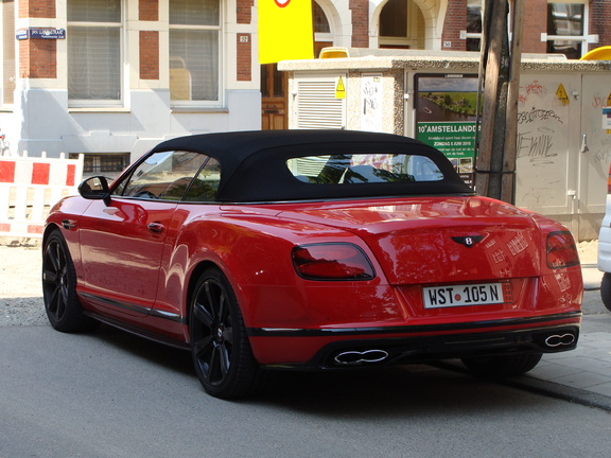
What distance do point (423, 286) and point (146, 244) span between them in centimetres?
217

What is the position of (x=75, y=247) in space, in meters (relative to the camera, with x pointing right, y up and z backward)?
(-1.69, -0.14, -8.21)

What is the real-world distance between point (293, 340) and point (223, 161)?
150 cm

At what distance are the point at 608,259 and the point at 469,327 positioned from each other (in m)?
4.32

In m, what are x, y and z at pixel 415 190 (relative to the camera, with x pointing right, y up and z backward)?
(0.67, 0.24, -6.81)

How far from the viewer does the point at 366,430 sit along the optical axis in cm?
563

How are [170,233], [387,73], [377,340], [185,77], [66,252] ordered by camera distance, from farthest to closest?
[185,77] → [387,73] → [66,252] → [170,233] → [377,340]

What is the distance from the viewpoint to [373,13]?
86.5 feet

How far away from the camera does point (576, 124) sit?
46.8ft

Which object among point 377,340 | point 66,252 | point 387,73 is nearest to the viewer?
point 377,340

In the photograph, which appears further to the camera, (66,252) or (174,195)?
(66,252)

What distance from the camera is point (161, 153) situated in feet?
25.1

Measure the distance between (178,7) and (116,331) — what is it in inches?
664

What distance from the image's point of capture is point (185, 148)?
24.0 ft

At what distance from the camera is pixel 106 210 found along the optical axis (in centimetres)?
782

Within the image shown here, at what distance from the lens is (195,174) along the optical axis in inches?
276

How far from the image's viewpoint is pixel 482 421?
5.84m

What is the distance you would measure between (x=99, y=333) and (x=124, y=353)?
2.93 ft

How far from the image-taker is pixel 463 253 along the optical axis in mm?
5755

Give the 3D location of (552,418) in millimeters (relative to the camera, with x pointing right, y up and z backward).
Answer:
(1314, -1009, -5947)

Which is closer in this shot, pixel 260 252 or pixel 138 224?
pixel 260 252

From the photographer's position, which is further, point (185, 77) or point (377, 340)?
point (185, 77)

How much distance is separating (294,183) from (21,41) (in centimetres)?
1784
